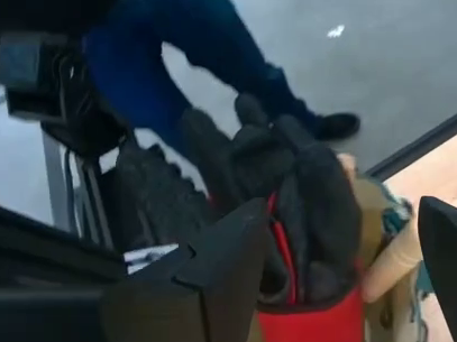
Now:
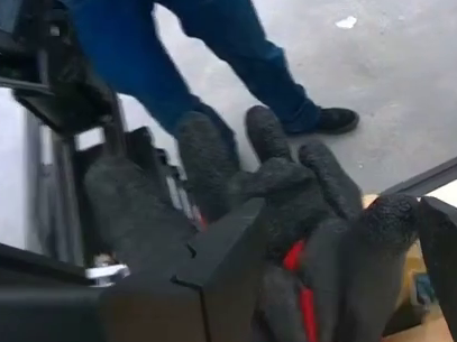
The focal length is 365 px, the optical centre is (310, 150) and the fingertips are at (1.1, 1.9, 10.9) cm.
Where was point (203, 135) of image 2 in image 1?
[200, 123]
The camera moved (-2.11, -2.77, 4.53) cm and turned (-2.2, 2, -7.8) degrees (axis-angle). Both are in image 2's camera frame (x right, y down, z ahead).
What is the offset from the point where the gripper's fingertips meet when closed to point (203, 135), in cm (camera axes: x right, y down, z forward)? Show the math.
In image 1: (200, 123)
Lens distortion: small
With the camera's turn undone = (200, 123) rotated by (2.2, -2, 7.8) degrees = (191, 93)
Disparity in y = 93 - 135 = -42 px
Pixels from centre = 93 - 150 = -57 px
Depth = (focal length · move down - pixels from centre · move ahead) / disparity = (365 · (-2.77) - (-57) · 4.53) / (-42) = (-1011.05 - (-258.21)) / (-42) = -752.84 / (-42) = 17.9 cm
Right of the camera = (x - centre x) · depth / focal length = (203 - 310) · 17.9 / 365 = -5.2 cm
Down from the camera = (y - centre y) · depth / focal length = (135 - 150) · 17.9 / 365 = -0.7 cm
From the fingertips = (right, down, depth) - fingertips = (-5.2, -0.7, 17.9) - (1.1, 1.9, 10.9) = (-6.3, -2.6, 7.0) cm
Would closing now pinch that exact spot? no
